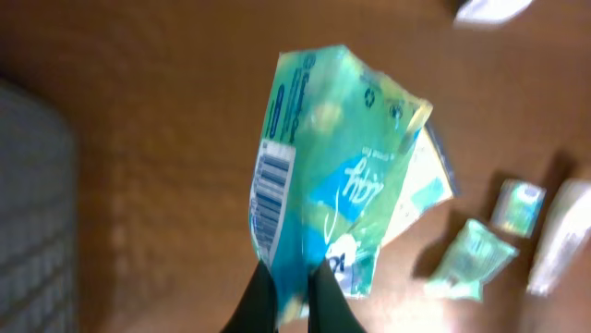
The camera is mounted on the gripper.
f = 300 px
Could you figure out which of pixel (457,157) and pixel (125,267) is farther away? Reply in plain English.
It would be pixel (457,157).

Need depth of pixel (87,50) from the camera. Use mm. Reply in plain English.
I'd estimate 342 mm.

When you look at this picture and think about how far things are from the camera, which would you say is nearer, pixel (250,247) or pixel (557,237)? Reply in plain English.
It looks like pixel (250,247) is nearer.

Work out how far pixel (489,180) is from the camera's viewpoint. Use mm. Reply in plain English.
I'd estimate 467 mm.

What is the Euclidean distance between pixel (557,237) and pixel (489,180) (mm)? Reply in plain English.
Around 134 mm, point to point.

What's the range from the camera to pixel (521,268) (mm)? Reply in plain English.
Close to 490 mm.

